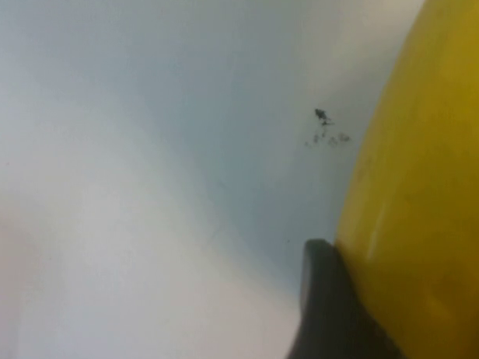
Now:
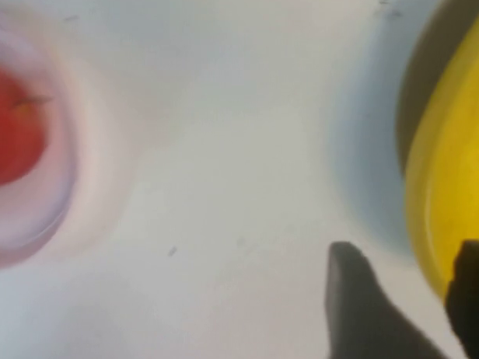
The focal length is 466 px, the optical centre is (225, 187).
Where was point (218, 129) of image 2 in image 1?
[132, 286]
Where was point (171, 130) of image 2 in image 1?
[68, 288]
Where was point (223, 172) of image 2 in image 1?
[146, 339]
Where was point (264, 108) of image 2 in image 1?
[190, 258]
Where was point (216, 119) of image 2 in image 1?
[127, 273]
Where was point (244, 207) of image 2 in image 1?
out of view
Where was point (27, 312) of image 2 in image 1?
out of view
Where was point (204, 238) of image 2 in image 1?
out of view
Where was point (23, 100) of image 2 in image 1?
out of view
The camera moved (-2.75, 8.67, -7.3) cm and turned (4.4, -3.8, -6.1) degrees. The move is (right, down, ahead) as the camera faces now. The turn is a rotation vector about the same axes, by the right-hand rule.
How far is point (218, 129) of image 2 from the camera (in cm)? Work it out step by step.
Same point in image 1: (132, 286)
Lens distortion: small
Corrected for the turn = (132, 286) rotated by (-4.4, 3.8, 6.1) degrees = (150, 314)
Disparity in y = 314 - 129 = 185 px
Pixels from centre = 314 - 187 = 127 px
Depth = (focal length * move down - pixels from centre * move ahead) / disparity = (466 * 8.67 - 127 * (-7.3)) / 185 = (4040.22 - (-927.1)) / 185 = 4967.32 / 185 = 26.9 cm
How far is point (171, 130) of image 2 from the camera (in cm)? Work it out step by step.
Same point in image 1: (68, 288)
Lens distortion: small
Corrected for the turn = (68, 288) rotated by (-4.4, 3.8, 6.1) degrees = (88, 308)
Disparity in y = 308 - 130 = 178 px
Pixels from centre = 308 - 187 = 121 px
Depth = (focal length * move down - pixels from centre * move ahead) / disparity = (466 * 8.67 - 121 * (-7.3)) / 178 = (4040.22 - (-883.3)) / 178 = 4923.52 / 178 = 27.7 cm
